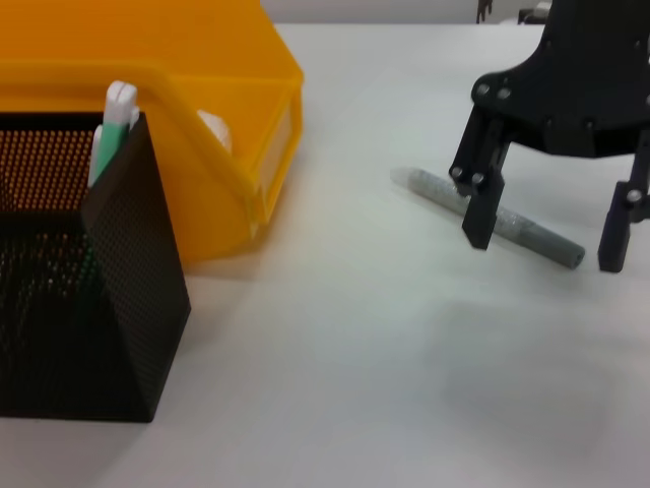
How far does the camera sit from pixel x=507, y=323 in centimetres?

~30.2 centimetres

How far does the camera sit from pixel x=451, y=141 in centimetres?

~44.8 centimetres

How far does the camera sit from pixel x=379, y=331 in centimetres?

~30.0 centimetres

